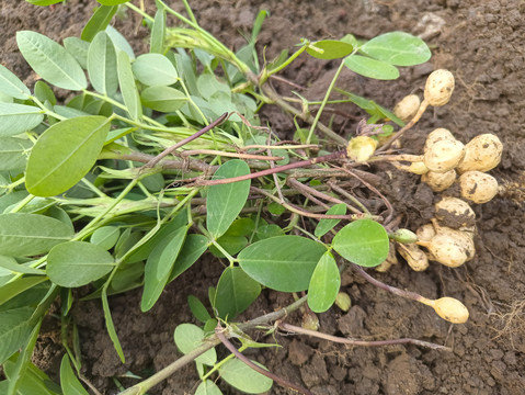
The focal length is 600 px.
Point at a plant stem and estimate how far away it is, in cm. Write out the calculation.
Position in the image: (361, 341)
Edges: (277, 324), (451, 350)
Apparent size = sqrt((451 - 277)**2 + (350 - 324)**2) = 176 px
Physical size ~ 8.8 cm
Distance = focal length * physical size / apparent size = 600 * 8.8 / 176 = 30.0 cm
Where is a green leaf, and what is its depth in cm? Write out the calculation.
Position in the image: (282, 261)
Edges: (239, 263), (318, 260)
Apparent size = sqrt((318 - 239)**2 + (263 - 260)**2) = 79 px
Physical size ~ 3.7 cm
Distance = focal length * physical size / apparent size = 600 * 3.7 / 79 = 28.1 cm
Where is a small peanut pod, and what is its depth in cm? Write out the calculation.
Position in the image: (451, 247)
Edges: (418, 241), (475, 252)
Apparent size = sqrt((475 - 418)**2 + (252 - 241)**2) = 58 px
Physical size ~ 3.0 cm
Distance = focal length * physical size / apparent size = 600 * 3.0 / 58 = 31.0 cm
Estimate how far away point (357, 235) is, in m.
0.279
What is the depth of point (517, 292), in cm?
32.4
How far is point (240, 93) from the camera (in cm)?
37.2
